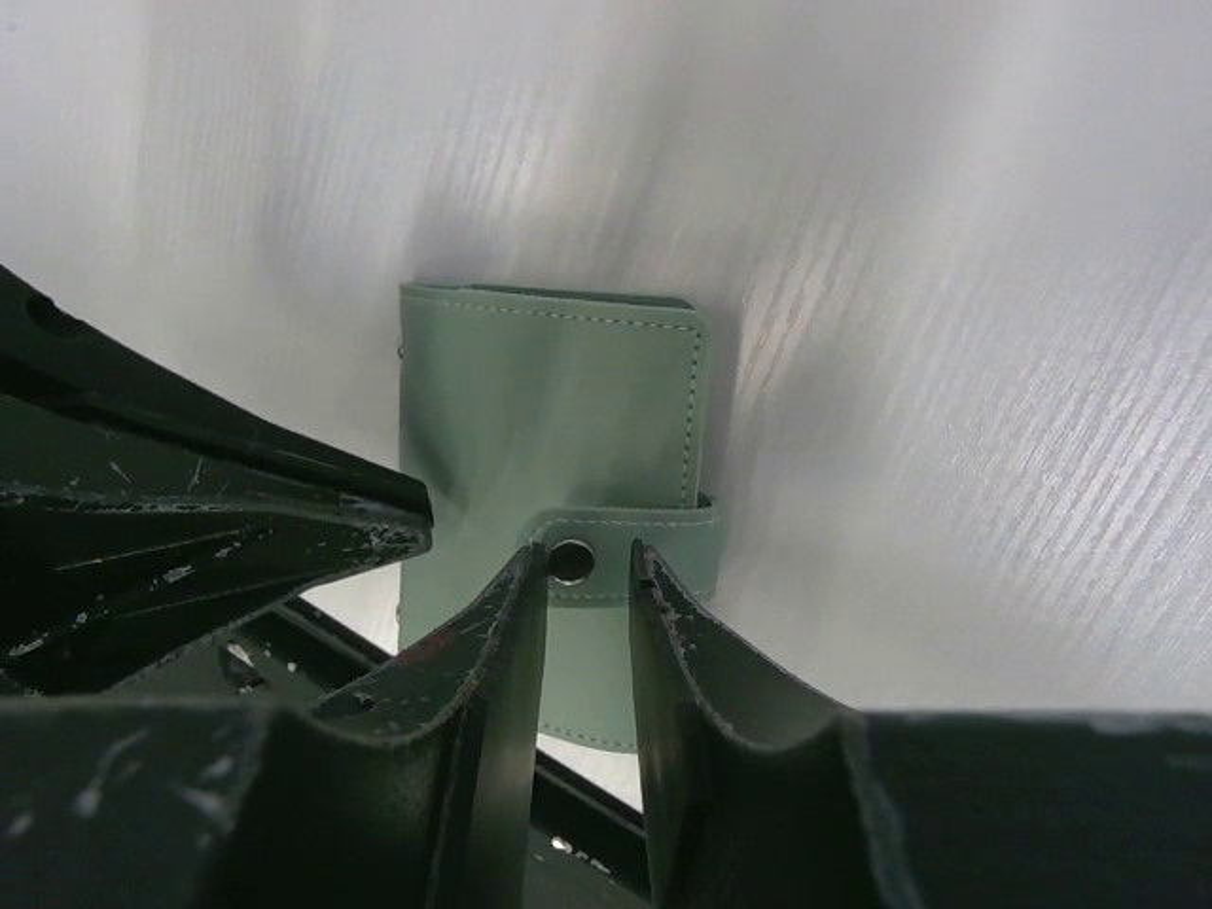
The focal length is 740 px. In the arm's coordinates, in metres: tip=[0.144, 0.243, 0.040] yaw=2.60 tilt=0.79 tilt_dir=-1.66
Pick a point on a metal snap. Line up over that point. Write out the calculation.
Metal snap: pixel (570, 559)
Going straight down, the gripper lands at: (598, 553)
Gap right in the image ≈ -0.006 m
Gap up in the image ≈ -0.002 m
Image right, in the arm's axes = (cos(yaw), sin(yaw)) = (cos(2.60), sin(2.60)) = (-0.857, 0.516)
Image up, in the arm's axes = (-sin(yaw), cos(yaw)) = (-0.516, -0.857)
Move = gap right * image right + gap up * image up = -0.006 * (-0.857, 0.516) + (-0.002) * (-0.516, -0.857) = (0.006, -0.001) m
Goal = tip + move = (0.144, 0.243) + (0.006, -0.001) = (0.150, 0.242) m
Distance to move = sqrt(0.006^2 + (-0.001)^2) = 0.006 m
Lined up before the move (within 0.02 m)? 0.006 < 0.02, so yes
